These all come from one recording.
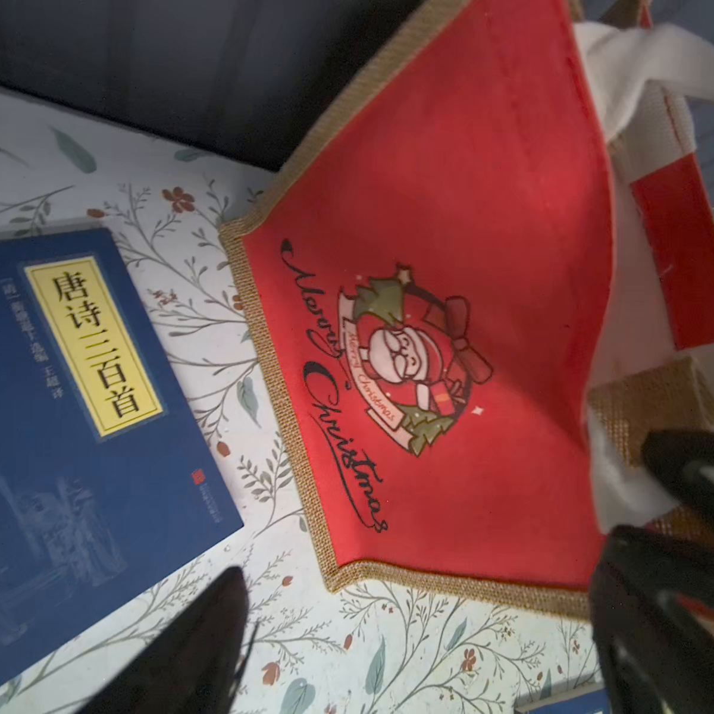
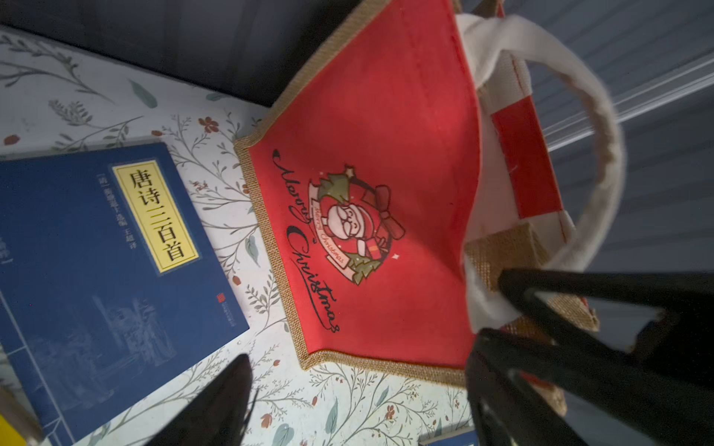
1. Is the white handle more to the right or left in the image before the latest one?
right
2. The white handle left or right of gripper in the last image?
right
